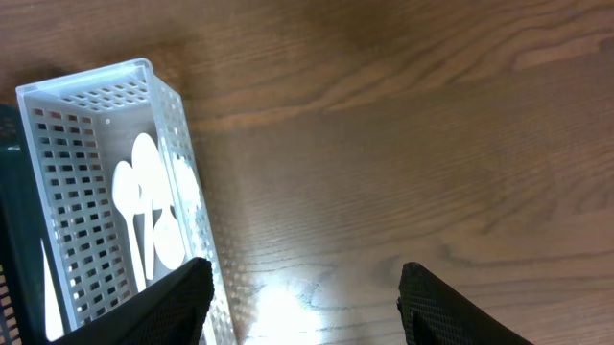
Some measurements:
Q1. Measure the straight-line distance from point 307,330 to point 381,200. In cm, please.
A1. About 17.6 cm.

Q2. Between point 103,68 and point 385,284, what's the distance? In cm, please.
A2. About 36.3 cm.

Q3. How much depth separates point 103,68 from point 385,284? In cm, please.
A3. About 9.2 cm.

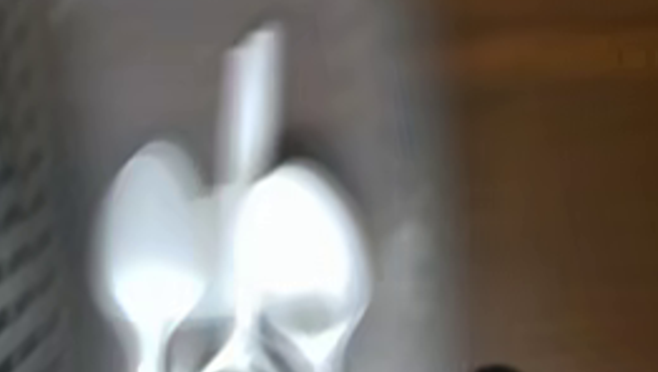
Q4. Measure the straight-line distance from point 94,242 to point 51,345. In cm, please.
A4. About 3.7 cm.

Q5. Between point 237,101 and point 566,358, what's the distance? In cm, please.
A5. About 14.0 cm.

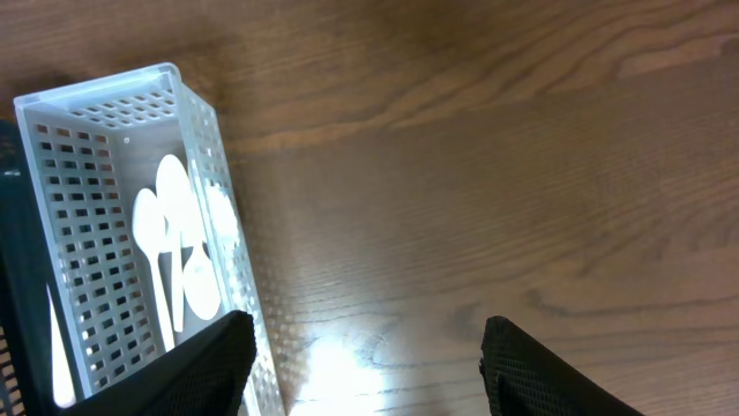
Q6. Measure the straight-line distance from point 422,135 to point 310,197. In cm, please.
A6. About 12.2 cm.

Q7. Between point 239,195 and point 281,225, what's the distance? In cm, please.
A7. About 5.0 cm.

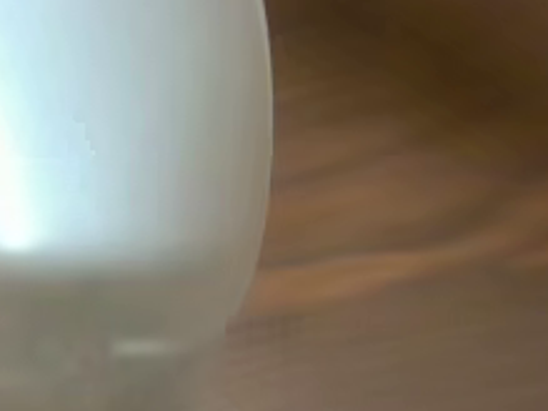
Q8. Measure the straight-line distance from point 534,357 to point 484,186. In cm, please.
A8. About 6.2 cm.

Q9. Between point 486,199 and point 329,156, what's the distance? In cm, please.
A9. About 5.6 cm.

